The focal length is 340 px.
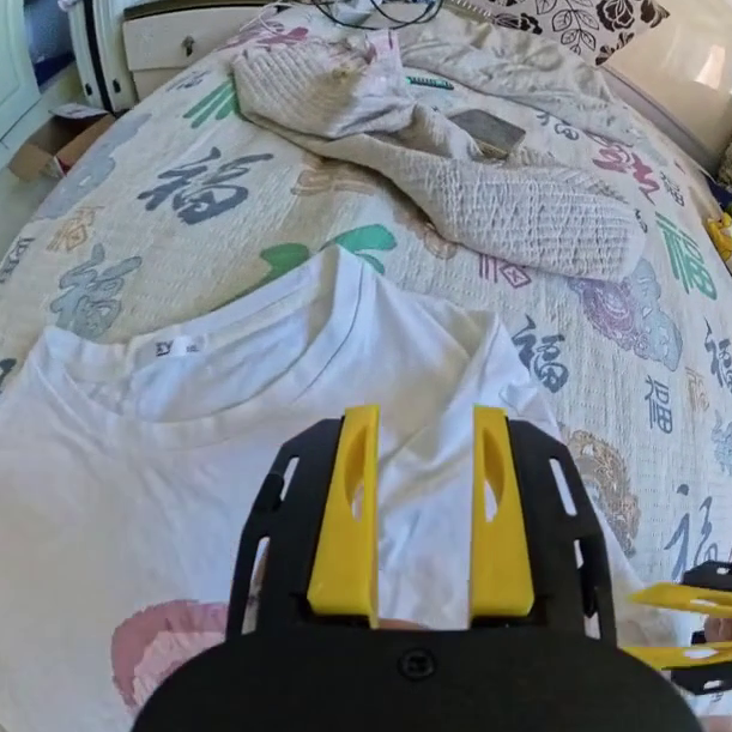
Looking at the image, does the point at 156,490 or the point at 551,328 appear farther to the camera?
the point at 551,328

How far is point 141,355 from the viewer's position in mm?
208

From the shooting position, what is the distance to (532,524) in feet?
0.218

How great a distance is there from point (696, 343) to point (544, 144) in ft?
1.221

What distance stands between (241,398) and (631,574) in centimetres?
32.4

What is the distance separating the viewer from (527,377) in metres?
0.245

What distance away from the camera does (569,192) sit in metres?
0.246

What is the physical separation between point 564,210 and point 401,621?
0.348m

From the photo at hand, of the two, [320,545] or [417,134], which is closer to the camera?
[320,545]

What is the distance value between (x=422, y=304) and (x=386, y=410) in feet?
0.285

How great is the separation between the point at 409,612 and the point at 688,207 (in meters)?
0.872

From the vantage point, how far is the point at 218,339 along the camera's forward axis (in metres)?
0.210

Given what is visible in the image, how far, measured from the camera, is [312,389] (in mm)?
211

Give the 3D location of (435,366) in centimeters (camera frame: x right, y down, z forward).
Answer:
(4.9, 0.0, 23.6)

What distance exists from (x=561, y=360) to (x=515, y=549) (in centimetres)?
24.5

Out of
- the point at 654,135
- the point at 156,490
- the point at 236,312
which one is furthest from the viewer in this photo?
the point at 654,135

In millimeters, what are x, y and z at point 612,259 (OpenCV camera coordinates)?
(233, -111, 261)

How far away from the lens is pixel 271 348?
8.38 inches

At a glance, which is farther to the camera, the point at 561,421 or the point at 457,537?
the point at 561,421

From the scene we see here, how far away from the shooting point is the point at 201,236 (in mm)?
254

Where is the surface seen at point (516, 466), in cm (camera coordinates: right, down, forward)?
(4.1, 2.7, 8.3)

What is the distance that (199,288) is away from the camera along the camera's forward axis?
236 millimetres

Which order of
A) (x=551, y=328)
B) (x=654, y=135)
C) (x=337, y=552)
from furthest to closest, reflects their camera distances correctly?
(x=654, y=135) → (x=551, y=328) → (x=337, y=552)
